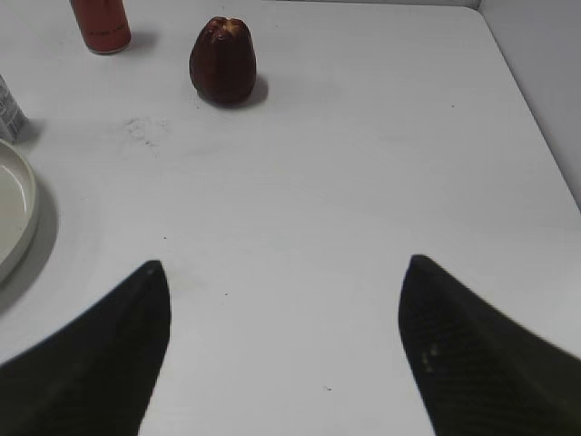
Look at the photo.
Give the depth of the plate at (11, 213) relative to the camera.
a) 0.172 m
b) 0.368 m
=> b) 0.368 m
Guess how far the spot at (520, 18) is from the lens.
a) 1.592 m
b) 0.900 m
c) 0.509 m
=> c) 0.509 m
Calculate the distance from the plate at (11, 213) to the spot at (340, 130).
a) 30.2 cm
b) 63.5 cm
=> a) 30.2 cm
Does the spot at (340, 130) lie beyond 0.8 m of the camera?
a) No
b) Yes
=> a) No
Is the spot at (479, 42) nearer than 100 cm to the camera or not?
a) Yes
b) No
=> a) Yes
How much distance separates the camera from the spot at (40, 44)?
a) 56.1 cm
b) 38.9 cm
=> a) 56.1 cm
